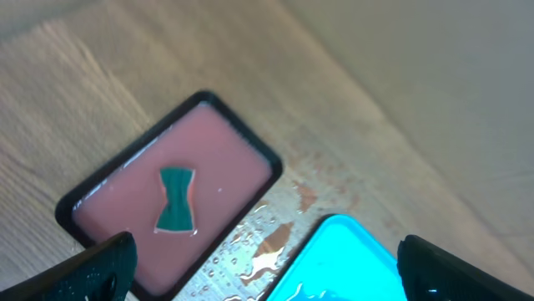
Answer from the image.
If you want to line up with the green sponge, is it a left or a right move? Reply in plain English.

Left, no doubt.

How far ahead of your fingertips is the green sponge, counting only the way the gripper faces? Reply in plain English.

23.5 cm or so.

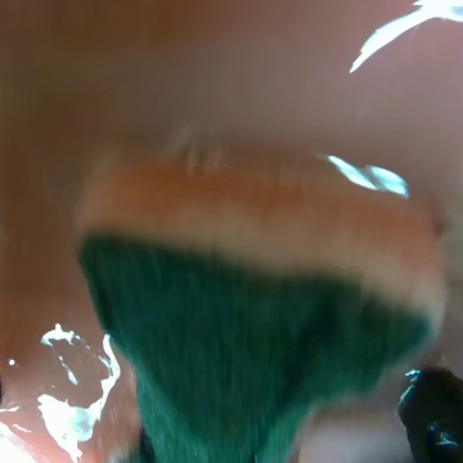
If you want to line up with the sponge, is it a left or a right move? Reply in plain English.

Right, no doubt.

